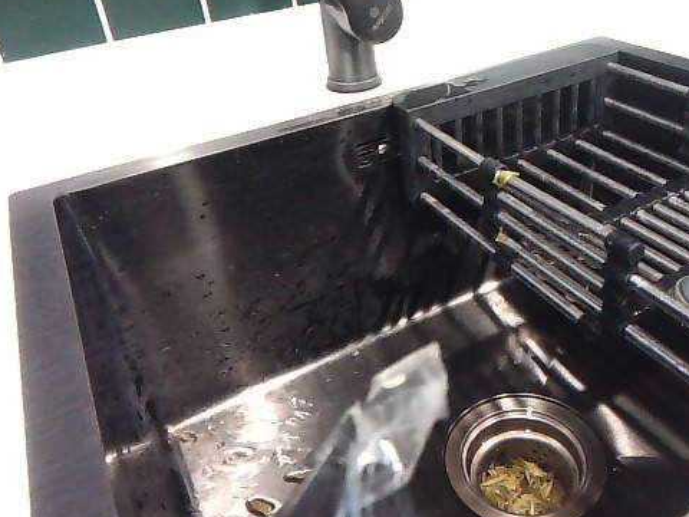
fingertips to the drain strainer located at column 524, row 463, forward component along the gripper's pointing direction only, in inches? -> I'd say 9.6 inches.
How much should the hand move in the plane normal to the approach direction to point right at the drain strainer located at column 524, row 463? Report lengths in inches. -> It's 3.1 inches to the right and 12.2 inches down in the gripper's frame.
